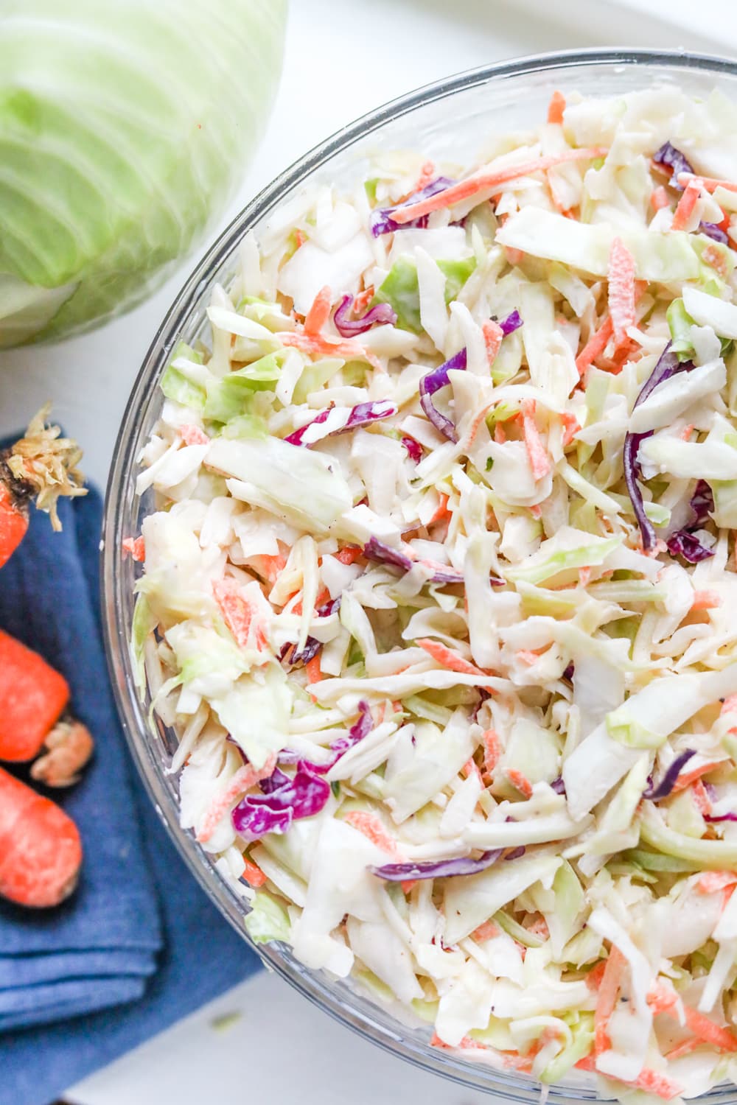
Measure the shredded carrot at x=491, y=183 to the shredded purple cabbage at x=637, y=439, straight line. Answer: About 67mm.
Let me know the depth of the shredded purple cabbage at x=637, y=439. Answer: About 338mm.
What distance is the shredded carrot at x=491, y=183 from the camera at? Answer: About 343mm.
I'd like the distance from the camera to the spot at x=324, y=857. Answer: About 324mm.
